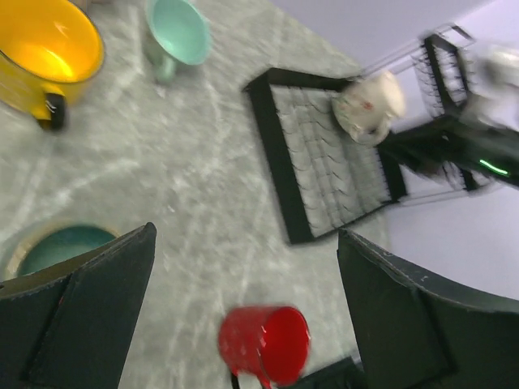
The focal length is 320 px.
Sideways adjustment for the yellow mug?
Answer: left: 20.6cm
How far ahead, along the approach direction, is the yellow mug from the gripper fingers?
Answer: approx. 23.6cm
